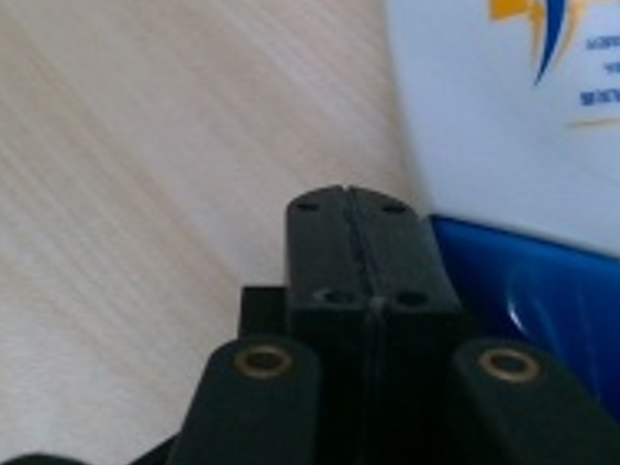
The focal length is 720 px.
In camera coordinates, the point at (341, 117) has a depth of 13 centimeters.
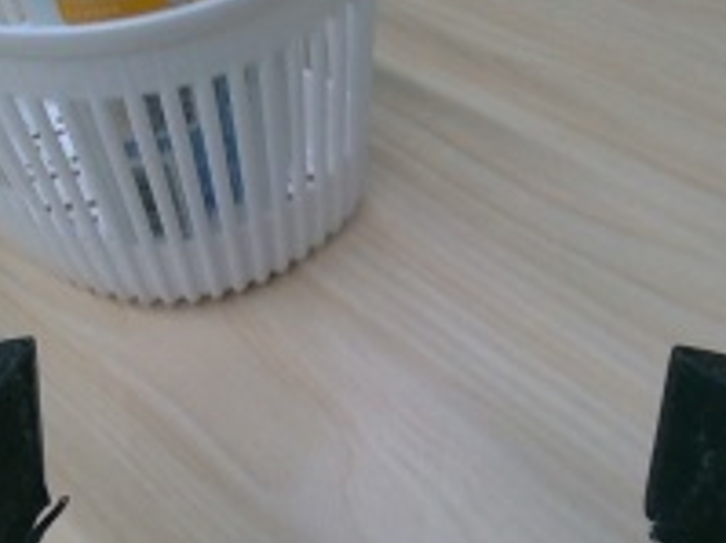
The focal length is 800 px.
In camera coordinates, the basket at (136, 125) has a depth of 18 centimeters.
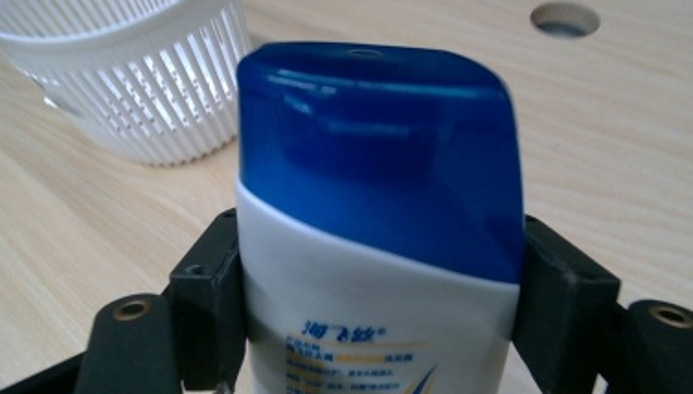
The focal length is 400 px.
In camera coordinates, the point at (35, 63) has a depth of 19 centimeters.
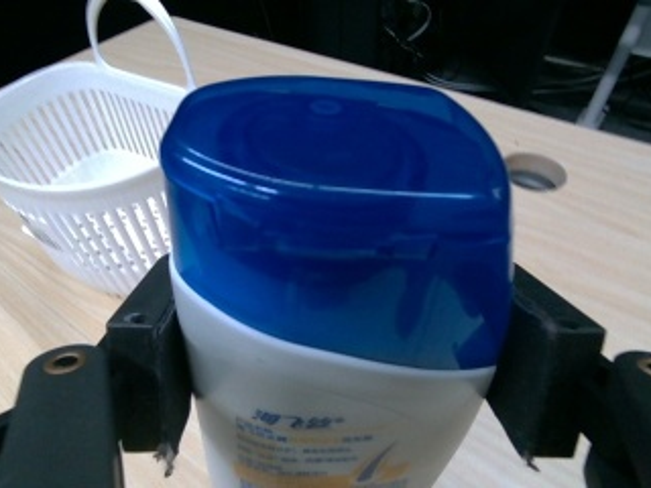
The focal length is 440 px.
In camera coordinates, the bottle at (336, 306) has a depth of 6 centimeters.
